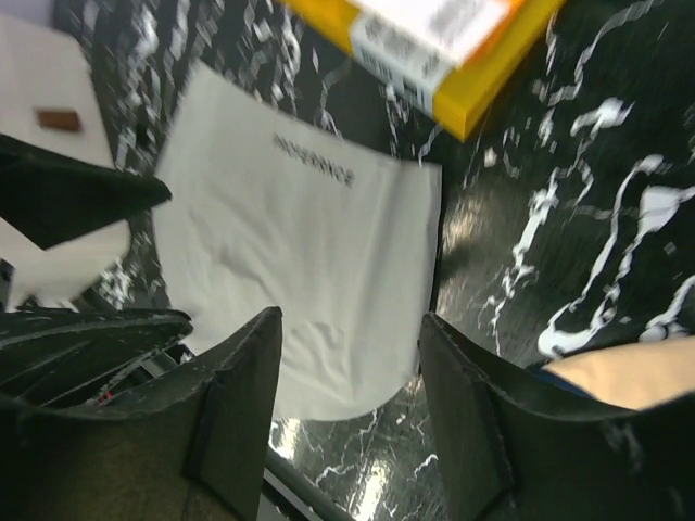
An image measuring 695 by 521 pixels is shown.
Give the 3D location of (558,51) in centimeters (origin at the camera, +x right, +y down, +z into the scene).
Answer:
(10.0, -10.3, 20.3)

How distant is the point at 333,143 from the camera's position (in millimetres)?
284

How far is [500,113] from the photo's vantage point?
22.1 cm

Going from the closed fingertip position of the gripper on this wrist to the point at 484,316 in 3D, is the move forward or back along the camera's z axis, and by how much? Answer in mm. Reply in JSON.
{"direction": "forward", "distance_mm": 84}

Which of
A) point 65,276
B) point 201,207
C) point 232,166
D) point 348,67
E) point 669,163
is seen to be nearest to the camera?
point 669,163

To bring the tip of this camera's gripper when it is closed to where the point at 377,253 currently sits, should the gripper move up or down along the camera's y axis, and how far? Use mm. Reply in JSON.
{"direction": "up", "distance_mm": 27}

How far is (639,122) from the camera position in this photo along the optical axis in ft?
0.612

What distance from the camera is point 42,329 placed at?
0.144 meters

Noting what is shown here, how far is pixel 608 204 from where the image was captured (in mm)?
195

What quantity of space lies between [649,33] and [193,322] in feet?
1.234

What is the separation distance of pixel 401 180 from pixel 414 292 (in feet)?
0.223

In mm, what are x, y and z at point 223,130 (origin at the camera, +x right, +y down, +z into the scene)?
(-106, -110, 348)

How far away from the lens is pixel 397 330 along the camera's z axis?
0.869 ft

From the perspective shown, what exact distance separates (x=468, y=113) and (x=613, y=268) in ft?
0.333

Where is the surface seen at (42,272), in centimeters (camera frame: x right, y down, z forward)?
(-31.7, 0.8, 43.2)

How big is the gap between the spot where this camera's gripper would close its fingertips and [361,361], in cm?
14.1

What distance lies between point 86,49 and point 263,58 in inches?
11.71

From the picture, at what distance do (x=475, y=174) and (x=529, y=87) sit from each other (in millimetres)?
49

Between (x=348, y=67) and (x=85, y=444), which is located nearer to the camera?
(x=85, y=444)

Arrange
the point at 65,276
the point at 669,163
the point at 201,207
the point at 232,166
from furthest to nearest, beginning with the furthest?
the point at 65,276 → the point at 201,207 → the point at 232,166 → the point at 669,163

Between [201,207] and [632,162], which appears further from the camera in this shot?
[201,207]

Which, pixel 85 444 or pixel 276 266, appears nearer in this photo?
pixel 85 444

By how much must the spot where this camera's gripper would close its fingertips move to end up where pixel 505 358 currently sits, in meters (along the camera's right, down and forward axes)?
(0.084, 0.031, 0.079)

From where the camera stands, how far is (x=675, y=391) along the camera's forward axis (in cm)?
18.1

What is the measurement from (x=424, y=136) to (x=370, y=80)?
0.053 m

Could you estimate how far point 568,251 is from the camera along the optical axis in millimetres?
207

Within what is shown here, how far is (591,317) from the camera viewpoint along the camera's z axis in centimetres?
20.2
